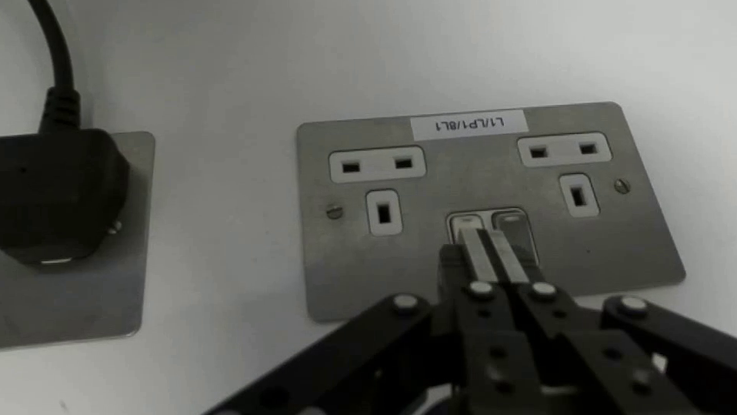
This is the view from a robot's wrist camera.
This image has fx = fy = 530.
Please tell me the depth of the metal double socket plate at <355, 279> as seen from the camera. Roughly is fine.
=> Approximately 20 centimetres.
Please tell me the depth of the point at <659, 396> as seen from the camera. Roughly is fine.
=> Approximately 8 centimetres.
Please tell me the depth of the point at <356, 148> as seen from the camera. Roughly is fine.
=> Approximately 22 centimetres.
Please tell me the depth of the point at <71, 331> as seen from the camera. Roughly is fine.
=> Approximately 19 centimetres.
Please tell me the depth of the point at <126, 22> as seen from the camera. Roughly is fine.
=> Approximately 25 centimetres.
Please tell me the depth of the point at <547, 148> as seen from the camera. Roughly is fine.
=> Approximately 23 centimetres.
